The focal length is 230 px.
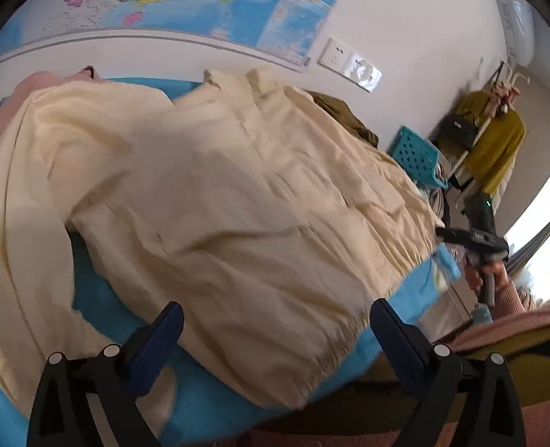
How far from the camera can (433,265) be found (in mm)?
345

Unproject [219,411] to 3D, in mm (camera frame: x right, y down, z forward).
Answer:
(-37, 121, 110)

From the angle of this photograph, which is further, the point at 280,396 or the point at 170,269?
the point at 170,269

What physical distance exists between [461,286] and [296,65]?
7.529 ft

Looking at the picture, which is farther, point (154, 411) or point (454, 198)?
point (454, 198)

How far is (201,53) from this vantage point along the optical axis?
366mm

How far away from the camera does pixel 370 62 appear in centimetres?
53.9

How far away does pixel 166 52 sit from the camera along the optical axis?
327mm

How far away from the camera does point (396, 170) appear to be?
0.403m

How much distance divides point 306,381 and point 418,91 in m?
1.066

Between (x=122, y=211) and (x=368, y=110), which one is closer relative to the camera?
(x=122, y=211)

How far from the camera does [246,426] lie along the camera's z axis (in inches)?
4.33

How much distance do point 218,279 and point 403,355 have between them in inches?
4.33

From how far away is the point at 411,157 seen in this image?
2.800ft

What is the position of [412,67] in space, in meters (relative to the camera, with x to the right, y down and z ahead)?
(0.507, -0.594, 0.602)

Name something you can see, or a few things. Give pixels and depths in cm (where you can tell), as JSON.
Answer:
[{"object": "blue bed cover", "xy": [208, 403], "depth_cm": 11.1}, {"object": "large cream jacket", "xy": [208, 188]}, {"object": "teal perforated basket", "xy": [418, 155], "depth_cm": 82.7}]

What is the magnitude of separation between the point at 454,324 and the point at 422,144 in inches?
66.66

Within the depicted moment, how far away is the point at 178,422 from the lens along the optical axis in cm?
9.3
